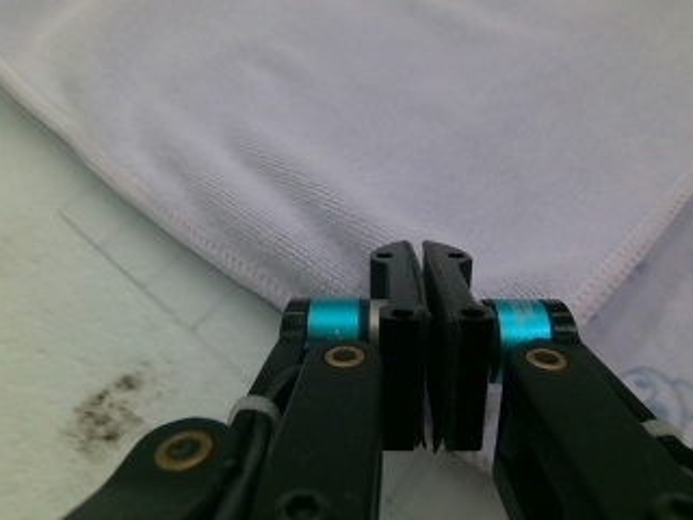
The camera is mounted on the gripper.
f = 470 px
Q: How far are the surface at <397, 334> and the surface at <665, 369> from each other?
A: 3.5 in
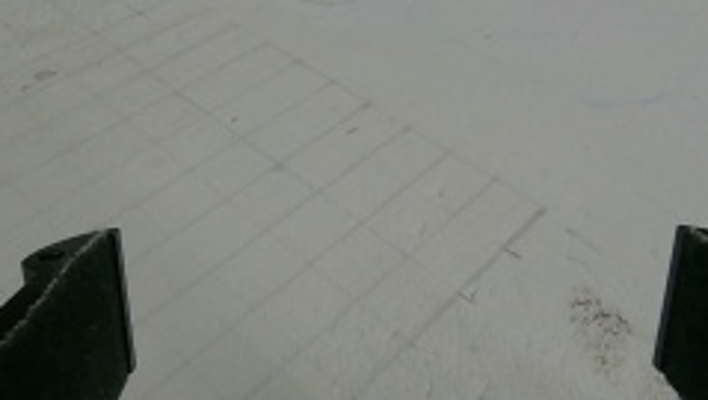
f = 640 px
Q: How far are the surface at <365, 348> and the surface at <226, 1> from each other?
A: 7.5 in
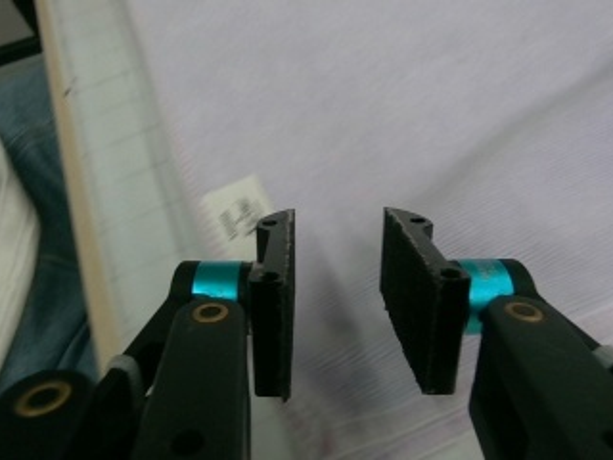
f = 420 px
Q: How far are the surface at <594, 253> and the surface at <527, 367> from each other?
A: 3.4 in
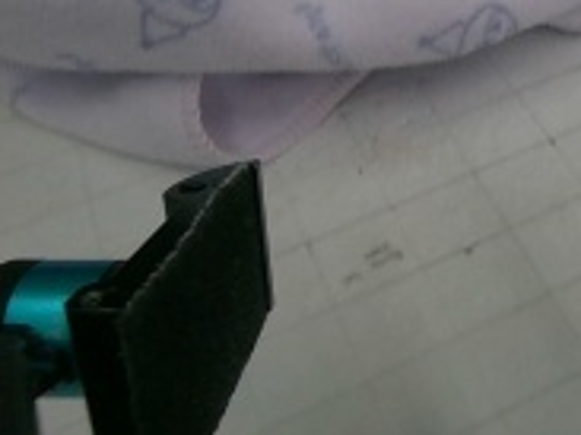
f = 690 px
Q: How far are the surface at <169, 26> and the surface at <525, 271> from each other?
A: 4.1 in
